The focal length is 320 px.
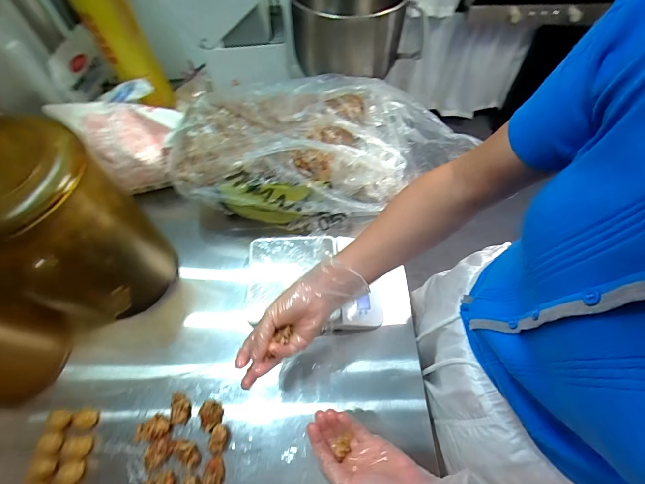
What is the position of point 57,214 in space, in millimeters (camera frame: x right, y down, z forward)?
(-293, -31, 357)

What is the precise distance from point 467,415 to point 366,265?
22.4 cm

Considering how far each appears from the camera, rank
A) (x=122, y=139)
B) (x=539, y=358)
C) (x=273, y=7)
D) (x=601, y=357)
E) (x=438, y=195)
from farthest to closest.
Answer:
(x=273, y=7) > (x=122, y=139) > (x=438, y=195) > (x=539, y=358) > (x=601, y=357)

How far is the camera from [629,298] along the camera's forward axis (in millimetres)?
186

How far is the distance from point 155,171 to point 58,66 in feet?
1.03

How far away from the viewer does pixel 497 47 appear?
62.74 inches

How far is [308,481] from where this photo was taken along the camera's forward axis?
0.45 metres

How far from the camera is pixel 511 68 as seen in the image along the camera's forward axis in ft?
5.74

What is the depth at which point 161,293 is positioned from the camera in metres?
0.60

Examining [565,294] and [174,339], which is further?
[174,339]

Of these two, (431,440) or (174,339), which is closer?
(431,440)

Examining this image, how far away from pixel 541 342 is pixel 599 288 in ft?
0.22

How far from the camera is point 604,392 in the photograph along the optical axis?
20.4 cm

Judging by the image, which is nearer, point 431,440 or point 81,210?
point 81,210

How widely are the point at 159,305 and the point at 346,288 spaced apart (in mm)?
400

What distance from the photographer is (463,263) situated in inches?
19.70

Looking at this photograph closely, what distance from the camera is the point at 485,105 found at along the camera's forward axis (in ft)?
6.38

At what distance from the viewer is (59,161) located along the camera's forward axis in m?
0.35

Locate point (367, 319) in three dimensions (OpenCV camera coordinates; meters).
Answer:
(0.072, 0.125, 0.519)

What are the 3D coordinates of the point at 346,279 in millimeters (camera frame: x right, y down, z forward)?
(28, 43, 373)

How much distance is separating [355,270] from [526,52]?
191.7cm

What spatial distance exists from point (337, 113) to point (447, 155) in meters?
0.22

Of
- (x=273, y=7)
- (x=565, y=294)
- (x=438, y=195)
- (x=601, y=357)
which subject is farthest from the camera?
(x=273, y=7)
